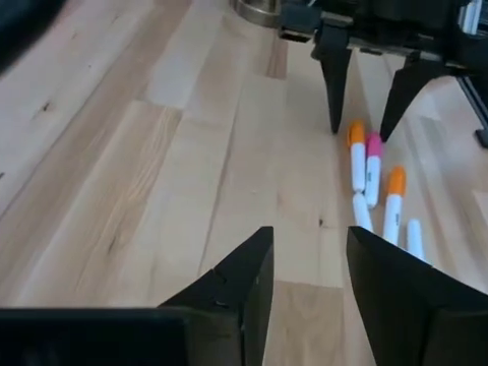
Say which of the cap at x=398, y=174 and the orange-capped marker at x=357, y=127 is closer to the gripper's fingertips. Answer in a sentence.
It's the cap that's closer.
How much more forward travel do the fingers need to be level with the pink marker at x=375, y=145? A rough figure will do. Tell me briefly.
7 in more.
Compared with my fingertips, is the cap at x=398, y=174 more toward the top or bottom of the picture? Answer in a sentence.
The cap at x=398, y=174 is nearer the top of the picture than the fingertips.
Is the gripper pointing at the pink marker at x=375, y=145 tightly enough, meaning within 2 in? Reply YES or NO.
NO
